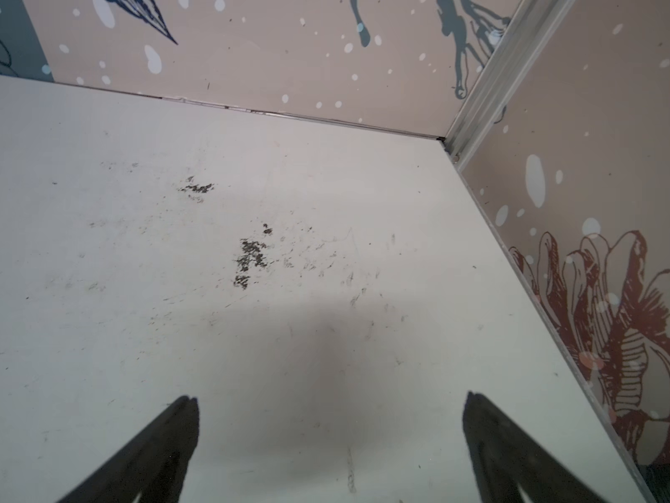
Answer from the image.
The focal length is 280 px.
What's the camera's distance to the point at [573, 153]? Roughly is fine.
Approx. 32 cm.
Depth estimate for the point at [425, 314], please. Roughly is fine.
Approx. 26 cm.
Which is closer: the point at [416, 68], the point at [508, 409]?
The point at [508, 409].
Estimate how far from the lens the point at [58, 154] is. Roughly is fine.
Approx. 25 cm.
I want to know how far the point at [56, 208] is from the point at [58, 154]. Roughly is fine.
Approx. 7 cm.
